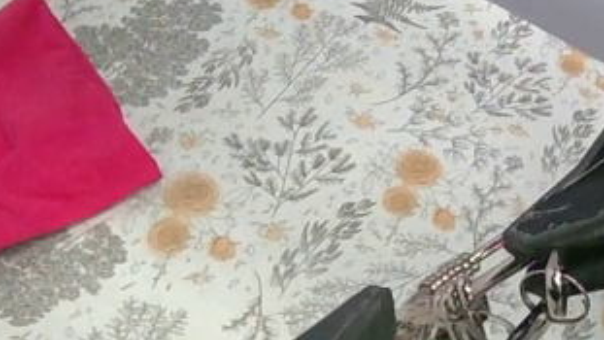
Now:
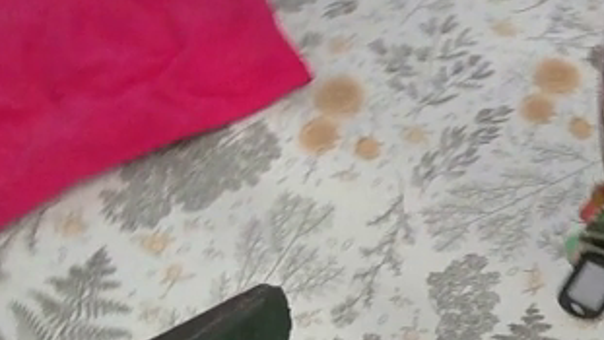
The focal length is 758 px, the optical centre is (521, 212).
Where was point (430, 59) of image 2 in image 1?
[288, 153]
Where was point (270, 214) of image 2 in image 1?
[114, 324]
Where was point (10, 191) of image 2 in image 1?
out of view
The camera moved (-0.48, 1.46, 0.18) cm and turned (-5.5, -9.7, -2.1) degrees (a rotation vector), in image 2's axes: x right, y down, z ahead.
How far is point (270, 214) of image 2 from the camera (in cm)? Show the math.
Match in image 1: (114, 324)
Lens distortion: small
With the camera's turn undone = (114, 324) rotated by (5.5, 9.7, 2.1) degrees = (267, 234)
Disparity in y = 234 - 214 = 20 px
Pixels from centre = 234 - 212 = 22 px
Depth = (focal length · move down - pixels from centre · move ahead) / disparity = (758 · 1.46 - 22 · 0.18) / 20 = (1106.68 - 3.96) / 20 = 1102.72 / 20 = 55.1 cm
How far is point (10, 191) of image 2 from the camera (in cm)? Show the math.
Match in image 1: out of view, so can't triangulate
Estimated depth ≈ 50.7 cm
